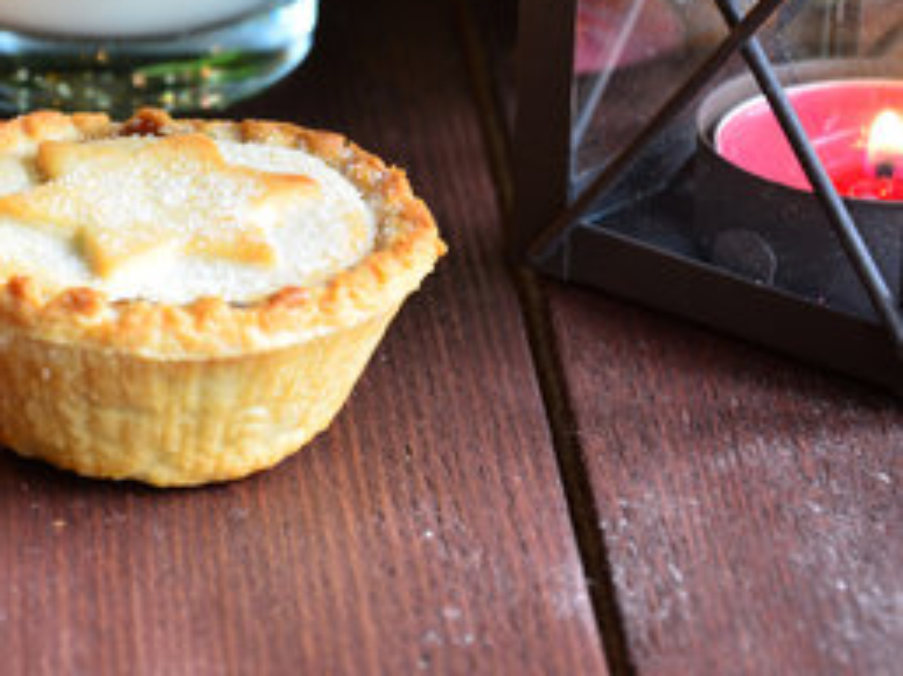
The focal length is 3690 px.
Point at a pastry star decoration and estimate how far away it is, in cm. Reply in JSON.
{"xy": [155, 201], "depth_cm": 48.6}
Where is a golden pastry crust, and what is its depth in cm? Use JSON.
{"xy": [138, 345], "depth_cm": 46.2}
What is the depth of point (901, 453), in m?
0.492
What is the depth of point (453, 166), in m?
0.562
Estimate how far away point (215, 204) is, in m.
0.485
